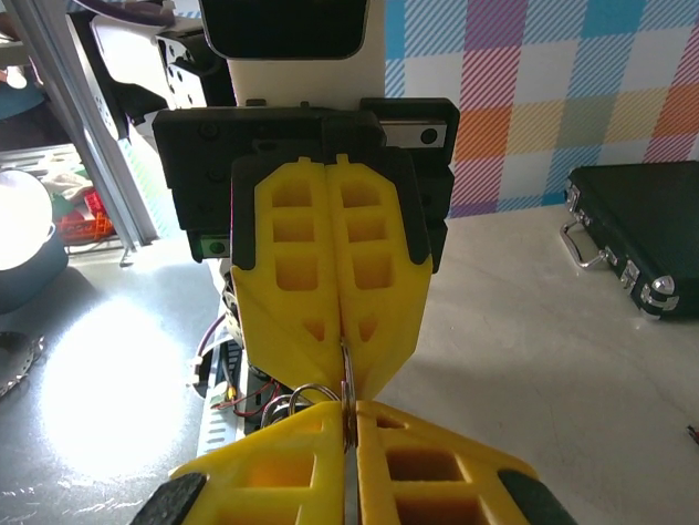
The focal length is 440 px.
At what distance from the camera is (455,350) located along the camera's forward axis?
20.54 inches

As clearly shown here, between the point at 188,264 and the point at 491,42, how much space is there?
567 millimetres

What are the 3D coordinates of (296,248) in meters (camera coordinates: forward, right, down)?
(0.107, -0.013, -0.003)

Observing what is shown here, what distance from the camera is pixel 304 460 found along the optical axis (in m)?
0.07

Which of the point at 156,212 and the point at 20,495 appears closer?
the point at 20,495

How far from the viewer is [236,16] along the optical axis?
11.6 centimetres

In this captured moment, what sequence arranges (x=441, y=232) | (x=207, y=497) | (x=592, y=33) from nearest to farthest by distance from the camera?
(x=207, y=497)
(x=441, y=232)
(x=592, y=33)

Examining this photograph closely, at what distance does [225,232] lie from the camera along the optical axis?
0.16 metres

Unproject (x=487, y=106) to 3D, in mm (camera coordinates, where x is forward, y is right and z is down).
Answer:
(685, 217, -245)

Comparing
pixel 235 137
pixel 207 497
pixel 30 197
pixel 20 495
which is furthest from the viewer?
pixel 30 197

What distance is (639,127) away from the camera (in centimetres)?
74.4

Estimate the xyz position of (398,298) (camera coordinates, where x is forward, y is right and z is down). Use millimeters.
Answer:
(104, 12, 9)

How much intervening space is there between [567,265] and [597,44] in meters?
0.33

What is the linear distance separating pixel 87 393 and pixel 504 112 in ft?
2.33

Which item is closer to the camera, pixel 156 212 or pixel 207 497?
pixel 207 497

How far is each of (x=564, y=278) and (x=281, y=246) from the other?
0.59 metres

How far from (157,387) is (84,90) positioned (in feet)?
1.36

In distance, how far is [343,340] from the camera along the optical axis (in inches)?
3.88

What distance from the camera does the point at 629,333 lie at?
0.52 meters

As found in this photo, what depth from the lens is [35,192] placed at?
22.52 inches

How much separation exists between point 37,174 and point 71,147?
15.4 cm

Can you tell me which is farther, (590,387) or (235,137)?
(590,387)

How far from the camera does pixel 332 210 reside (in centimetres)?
11.4
